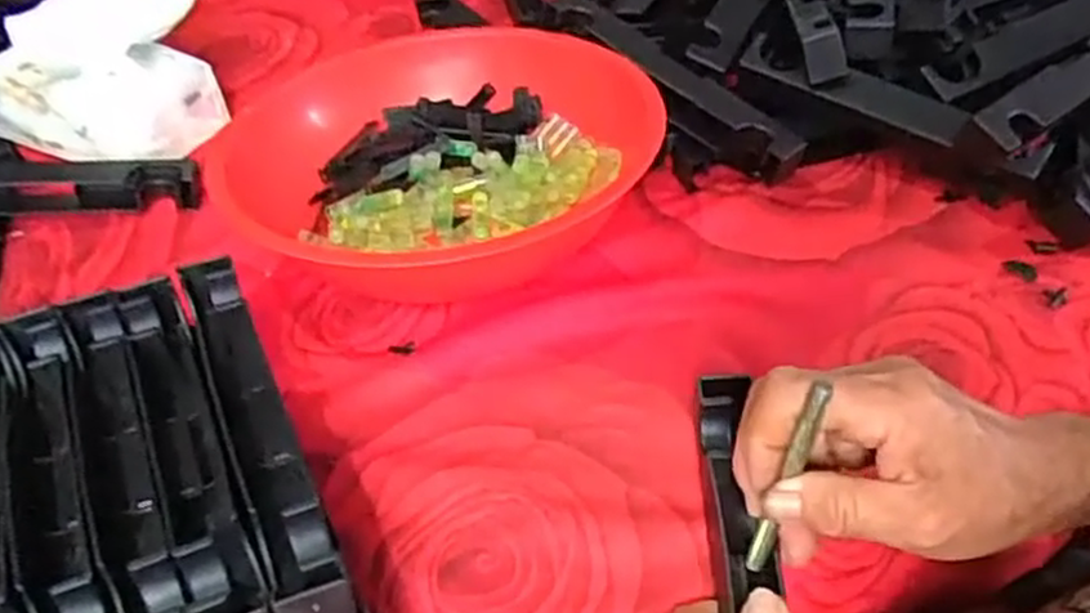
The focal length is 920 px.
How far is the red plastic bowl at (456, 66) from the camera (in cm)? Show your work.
Edges: (209, 160), (657, 157)
Real size ~ 26.6 cm
Apparent size = sqrt((657 - 209)**2 + (160 - 157)**2) = 448 px
Depth = focal length * real size / apparent size = 920 * 26.6 / 448 = 54.6 cm
